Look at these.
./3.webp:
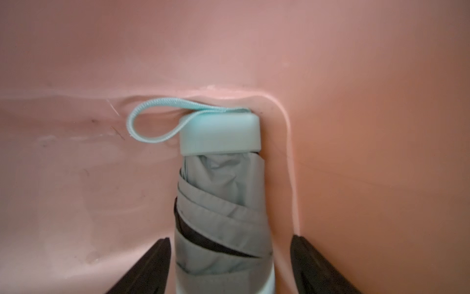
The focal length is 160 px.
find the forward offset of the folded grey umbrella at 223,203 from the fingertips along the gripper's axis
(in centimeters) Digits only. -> 0.8
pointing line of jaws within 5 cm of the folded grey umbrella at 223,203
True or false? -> True
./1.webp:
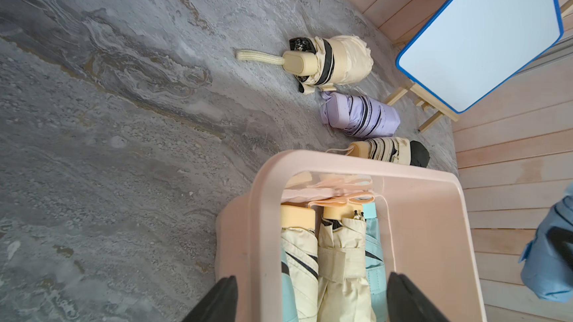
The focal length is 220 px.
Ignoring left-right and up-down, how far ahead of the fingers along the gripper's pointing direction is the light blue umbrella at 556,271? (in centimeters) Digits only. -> 12.3
